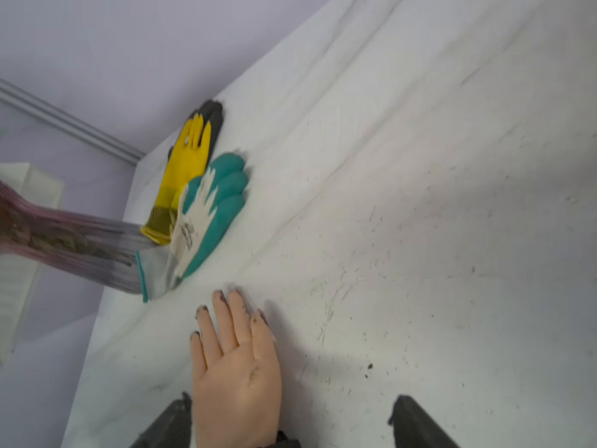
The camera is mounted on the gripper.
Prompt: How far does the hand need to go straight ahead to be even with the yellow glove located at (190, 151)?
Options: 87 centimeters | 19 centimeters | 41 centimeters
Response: 41 centimeters

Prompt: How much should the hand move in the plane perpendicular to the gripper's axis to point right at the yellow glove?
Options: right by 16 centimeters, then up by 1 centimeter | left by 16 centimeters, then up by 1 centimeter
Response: left by 16 centimeters, then up by 1 centimeter

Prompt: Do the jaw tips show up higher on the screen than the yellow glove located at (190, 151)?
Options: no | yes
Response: no

